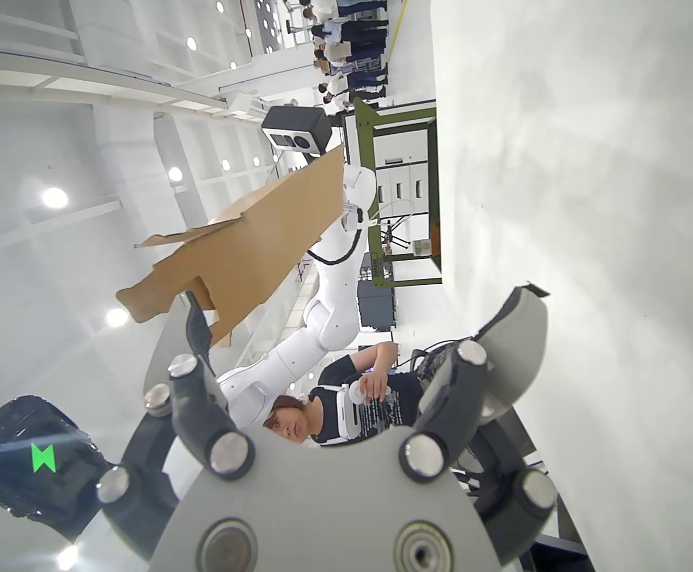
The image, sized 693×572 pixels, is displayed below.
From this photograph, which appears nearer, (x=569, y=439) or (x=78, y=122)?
(x=569, y=439)

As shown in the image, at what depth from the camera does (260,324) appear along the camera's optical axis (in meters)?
6.116

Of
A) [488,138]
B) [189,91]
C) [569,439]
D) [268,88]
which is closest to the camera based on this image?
[569,439]

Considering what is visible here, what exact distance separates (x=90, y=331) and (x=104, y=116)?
3.278m

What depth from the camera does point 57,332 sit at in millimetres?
3176

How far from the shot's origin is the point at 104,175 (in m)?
3.969

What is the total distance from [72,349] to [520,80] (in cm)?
496.6

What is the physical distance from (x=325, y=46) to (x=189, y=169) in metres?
3.176

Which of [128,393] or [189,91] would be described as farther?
[189,91]

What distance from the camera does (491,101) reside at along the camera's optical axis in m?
0.284

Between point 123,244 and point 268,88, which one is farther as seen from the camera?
point 268,88

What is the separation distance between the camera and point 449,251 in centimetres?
54.4

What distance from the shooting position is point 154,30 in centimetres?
396.6

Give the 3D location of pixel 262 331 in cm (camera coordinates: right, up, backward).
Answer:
(-170.5, -137.2, -612.5)

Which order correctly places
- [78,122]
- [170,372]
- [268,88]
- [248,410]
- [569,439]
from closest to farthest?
[170,372] → [569,439] → [248,410] → [78,122] → [268,88]

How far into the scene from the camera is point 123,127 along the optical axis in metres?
3.956

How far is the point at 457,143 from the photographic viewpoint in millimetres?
408

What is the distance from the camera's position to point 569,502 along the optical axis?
22.1cm

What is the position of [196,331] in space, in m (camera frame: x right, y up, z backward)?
(-0.053, -0.023, -0.100)

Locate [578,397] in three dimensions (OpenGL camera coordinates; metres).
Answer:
(0.217, -0.110, -0.205)

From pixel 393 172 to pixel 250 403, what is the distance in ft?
5.416

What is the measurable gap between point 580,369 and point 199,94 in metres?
6.457

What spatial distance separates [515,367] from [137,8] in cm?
637.1
